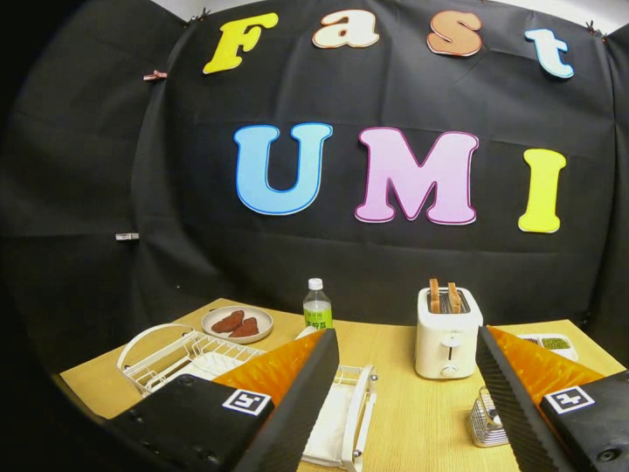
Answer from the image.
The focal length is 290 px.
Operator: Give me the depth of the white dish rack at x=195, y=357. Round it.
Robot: About 55cm.
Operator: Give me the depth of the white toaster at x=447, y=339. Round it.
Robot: About 42cm.
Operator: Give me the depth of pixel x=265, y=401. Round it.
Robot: About 8cm.
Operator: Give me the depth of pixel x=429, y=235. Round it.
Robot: About 74cm.
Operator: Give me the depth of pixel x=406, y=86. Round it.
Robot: About 71cm.
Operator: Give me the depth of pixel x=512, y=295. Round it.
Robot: About 69cm.
